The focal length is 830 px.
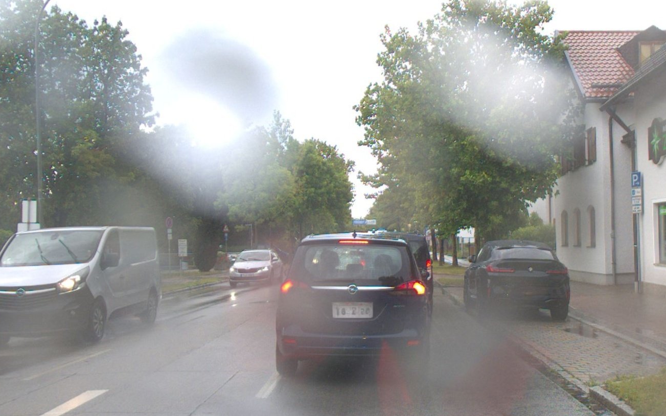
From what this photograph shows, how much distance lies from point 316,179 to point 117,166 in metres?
32.2

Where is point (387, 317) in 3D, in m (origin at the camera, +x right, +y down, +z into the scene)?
(0.59, 1.13, 8.90)

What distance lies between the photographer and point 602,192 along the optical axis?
28.2 m

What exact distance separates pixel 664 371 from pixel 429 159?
68.9ft

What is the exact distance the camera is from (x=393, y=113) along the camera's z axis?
1129 inches

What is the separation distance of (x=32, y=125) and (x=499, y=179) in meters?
16.9

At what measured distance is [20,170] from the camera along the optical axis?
104 feet

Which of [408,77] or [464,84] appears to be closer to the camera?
[408,77]

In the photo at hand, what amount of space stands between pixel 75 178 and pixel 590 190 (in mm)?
19525

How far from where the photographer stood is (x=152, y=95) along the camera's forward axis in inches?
1389

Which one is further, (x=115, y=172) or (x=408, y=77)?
(x=115, y=172)

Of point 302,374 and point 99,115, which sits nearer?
point 302,374

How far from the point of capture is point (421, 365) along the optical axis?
8.99 meters

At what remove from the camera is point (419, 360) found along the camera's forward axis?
8980mm

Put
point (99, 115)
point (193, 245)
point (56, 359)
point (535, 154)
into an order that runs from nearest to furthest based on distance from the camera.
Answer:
1. point (56, 359)
2. point (535, 154)
3. point (99, 115)
4. point (193, 245)

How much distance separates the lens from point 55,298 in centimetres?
1409

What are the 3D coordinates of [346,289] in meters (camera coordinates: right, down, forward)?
(0.15, 0.84, 8.94)

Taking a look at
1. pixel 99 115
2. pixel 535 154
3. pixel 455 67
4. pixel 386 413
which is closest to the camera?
pixel 386 413

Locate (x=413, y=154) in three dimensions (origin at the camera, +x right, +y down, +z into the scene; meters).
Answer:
(2.84, -1.82, 29.10)

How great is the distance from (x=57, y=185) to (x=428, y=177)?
14853 millimetres

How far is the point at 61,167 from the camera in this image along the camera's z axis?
31829mm

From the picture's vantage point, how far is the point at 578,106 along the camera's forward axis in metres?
30.5

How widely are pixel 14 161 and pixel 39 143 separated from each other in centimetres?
321
